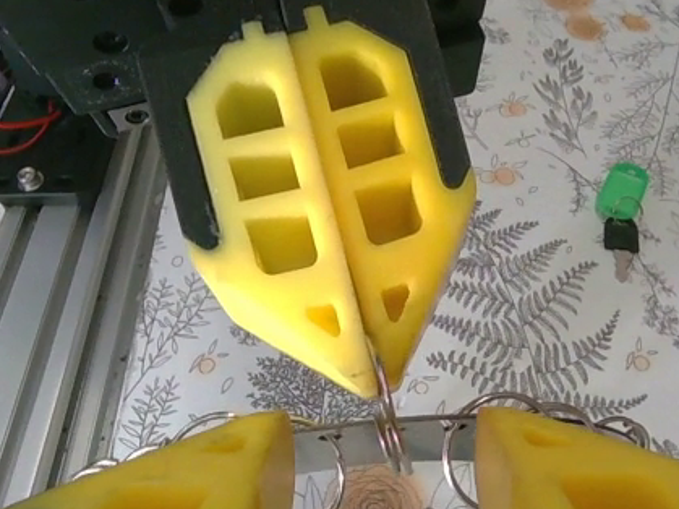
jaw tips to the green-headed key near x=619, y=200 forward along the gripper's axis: 242 millimeters
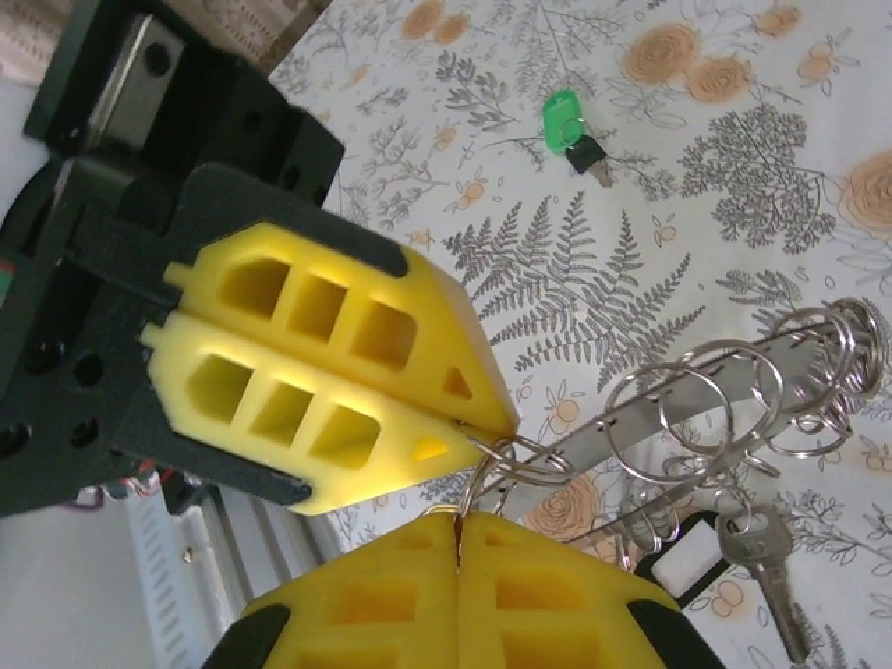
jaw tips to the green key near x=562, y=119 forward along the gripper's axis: 269 millimeters
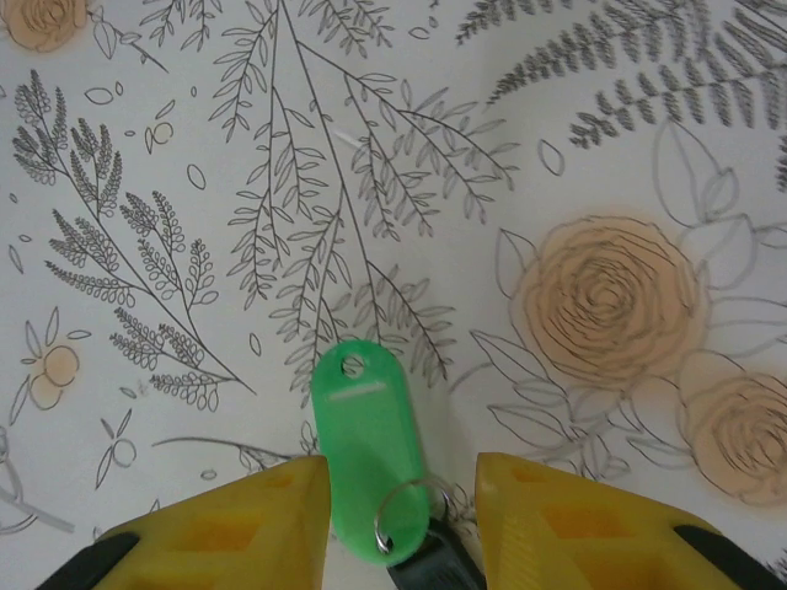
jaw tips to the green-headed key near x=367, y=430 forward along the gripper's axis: 14 millimeters
